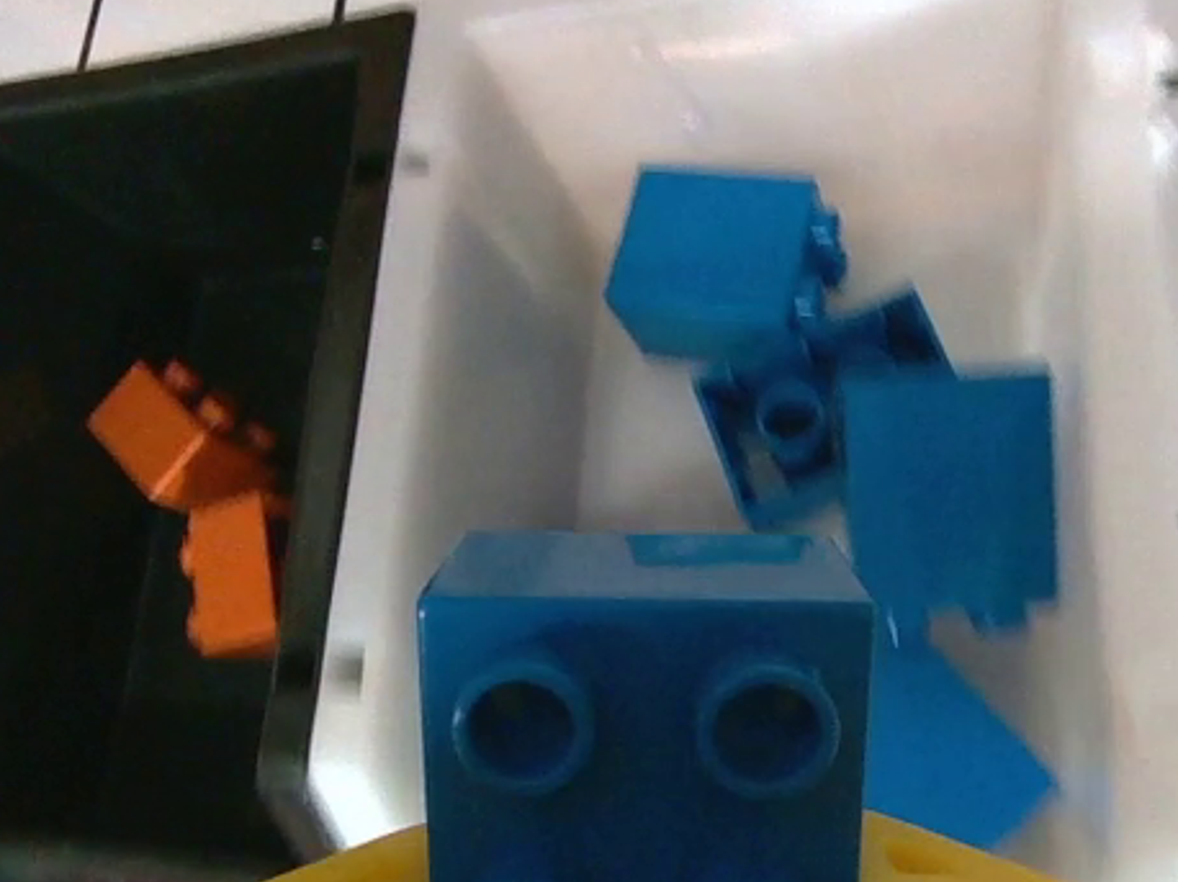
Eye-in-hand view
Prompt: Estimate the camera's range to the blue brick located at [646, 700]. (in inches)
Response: 2.6 in

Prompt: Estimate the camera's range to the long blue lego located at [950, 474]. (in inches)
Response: 6.3 in

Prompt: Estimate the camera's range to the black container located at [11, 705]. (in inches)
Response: 9.0 in

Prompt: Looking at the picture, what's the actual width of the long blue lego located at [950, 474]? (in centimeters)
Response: 3.2 cm

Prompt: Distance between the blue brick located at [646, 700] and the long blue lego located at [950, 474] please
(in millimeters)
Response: 107 mm

